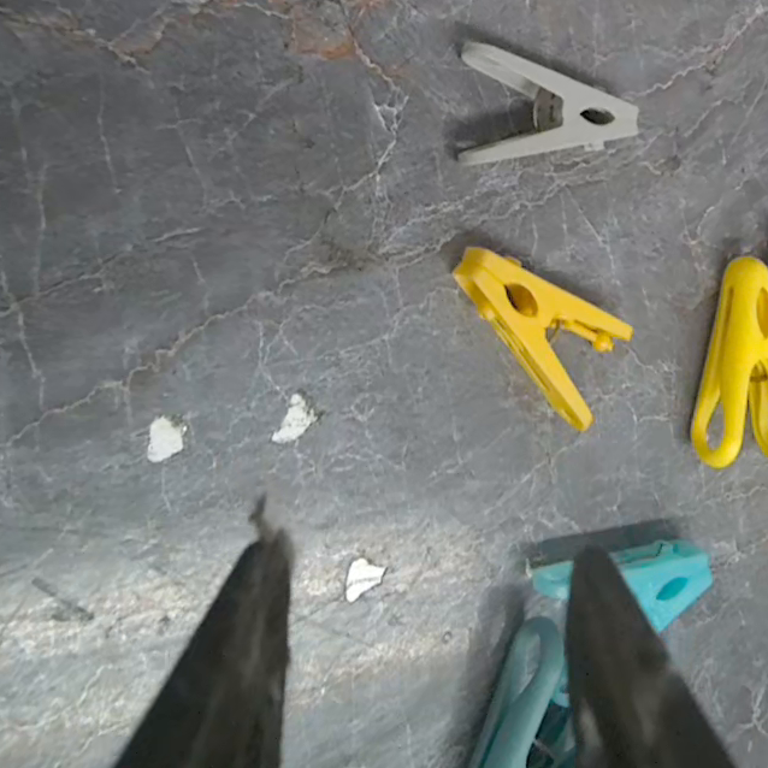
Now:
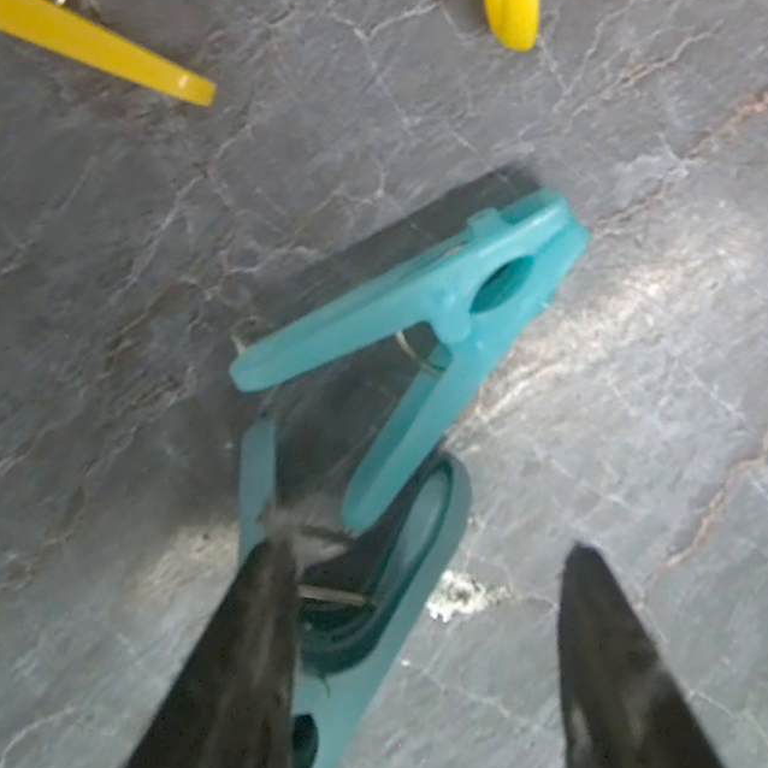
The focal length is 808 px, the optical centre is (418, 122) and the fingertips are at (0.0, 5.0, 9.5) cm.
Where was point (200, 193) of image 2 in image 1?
[544, 470]
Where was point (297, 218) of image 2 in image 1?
[577, 504]
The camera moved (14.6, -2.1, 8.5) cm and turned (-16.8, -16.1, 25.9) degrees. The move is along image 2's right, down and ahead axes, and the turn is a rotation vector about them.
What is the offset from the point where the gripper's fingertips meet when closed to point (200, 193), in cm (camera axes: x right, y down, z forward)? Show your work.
In image 1: (544, 470)
Lens distortion: small
Without the rotation = (544, 470) rotated by (16.8, 16.1, -25.9) degrees = (867, 99)
Shift in x = 867 - 200 = 667 px
Pixels from centre = 867 - 418 = 449 px
Depth = (focal length * move right - pixels from centre * move ahead) / shift = (808 * 14.6 - 449 * 8.5) / 667 = (11796.8 - 3816.5) / 667 = 7980.3 / 667 = 12.0 cm
Right of the camera = (x - centre x) * depth / focal length = (200 - 418) * 12.0 / 808 = -3.2 cm
Down from the camera = (y - centre y) * depth / focal length = (193 - 122) * 12.0 / 808 = 1.1 cm
From the fingertips = (right, down, depth) - fingertips = (-3.2, 1.1, 12.0) - (0.0, 5.0, 9.5) = (-3.2, -3.9, 2.5) cm
Between the fingers? no
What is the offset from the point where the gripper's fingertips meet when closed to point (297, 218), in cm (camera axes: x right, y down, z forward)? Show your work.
In image 1: (577, 504)
Lens distortion: small
Without the rotation = (577, 504) rotated by (16.8, 16.1, -25.9) degrees = (916, 116)
Shift in x = 916 - 297 = 619 px
Pixels from centre = 916 - 418 = 498 px
Depth = (focal length * move right - pixels from centre * move ahead) / shift = (808 * 14.6 - 498 * 8.5) / 619 = (11796.8 - 4233) / 619 = 7563.8 / 619 = 12.2 cm
Right of the camera = (x - centre x) * depth / focal length = (297 - 418) * 12.2 / 808 = -1.8 cm
Down from the camera = (y - centre y) * depth / focal length = (218 - 122) * 12.2 / 808 = 1.4 cm
From the fingertips = (right, down, depth) - fingertips = (-1.8, 1.4, 12.2) - (0.0, 5.0, 9.5) = (-1.8, -3.6, 2.7) cm
Between the fingers? no
